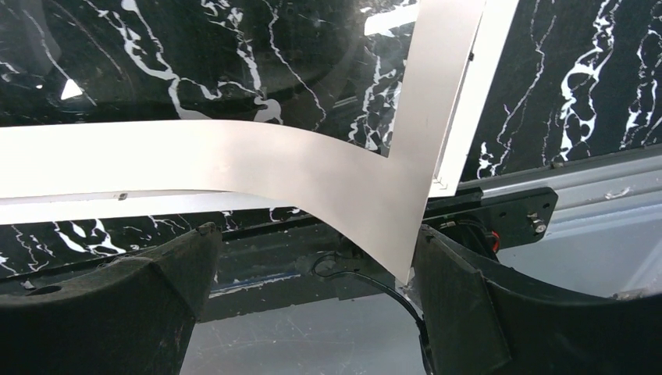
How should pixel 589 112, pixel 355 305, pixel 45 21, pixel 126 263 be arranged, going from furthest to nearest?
pixel 355 305 > pixel 589 112 > pixel 45 21 > pixel 126 263

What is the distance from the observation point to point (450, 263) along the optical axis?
10.3cm

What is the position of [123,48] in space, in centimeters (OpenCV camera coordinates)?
(-11.6, -7.9, 18.7)

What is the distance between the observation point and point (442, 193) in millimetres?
253

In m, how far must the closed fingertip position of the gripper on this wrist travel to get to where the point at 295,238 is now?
0.166

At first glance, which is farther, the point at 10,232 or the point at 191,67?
the point at 10,232

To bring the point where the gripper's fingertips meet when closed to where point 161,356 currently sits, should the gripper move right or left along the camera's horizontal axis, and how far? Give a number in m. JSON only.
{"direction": "left", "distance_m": 0.041}

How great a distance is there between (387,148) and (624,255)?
347mm

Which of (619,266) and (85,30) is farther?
(619,266)

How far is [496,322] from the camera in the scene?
0.076 m

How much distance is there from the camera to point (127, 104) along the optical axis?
0.681 feet

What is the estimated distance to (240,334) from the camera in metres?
0.409

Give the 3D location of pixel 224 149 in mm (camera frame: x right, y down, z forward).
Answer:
(-69, -27, 218)

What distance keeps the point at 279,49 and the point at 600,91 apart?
0.228 m

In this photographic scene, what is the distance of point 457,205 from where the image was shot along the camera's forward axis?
0.303 meters

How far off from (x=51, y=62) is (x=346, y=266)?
27.4cm

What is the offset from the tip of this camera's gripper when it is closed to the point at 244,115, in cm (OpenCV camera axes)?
(-4.9, -6.7, 7.2)

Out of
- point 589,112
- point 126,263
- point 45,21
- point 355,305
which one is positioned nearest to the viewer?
point 126,263

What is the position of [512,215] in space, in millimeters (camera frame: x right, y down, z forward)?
(168, 22, 312)

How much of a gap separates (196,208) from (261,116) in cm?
7.9

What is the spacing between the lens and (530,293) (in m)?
0.070

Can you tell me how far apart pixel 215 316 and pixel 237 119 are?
0.250m

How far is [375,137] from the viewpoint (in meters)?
0.244

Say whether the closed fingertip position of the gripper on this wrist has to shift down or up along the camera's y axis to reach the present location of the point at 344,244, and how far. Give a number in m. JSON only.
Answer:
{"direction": "down", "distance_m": 0.033}

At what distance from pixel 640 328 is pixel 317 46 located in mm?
191

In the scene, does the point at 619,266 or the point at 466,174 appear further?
the point at 619,266

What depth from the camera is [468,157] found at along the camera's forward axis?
267 millimetres
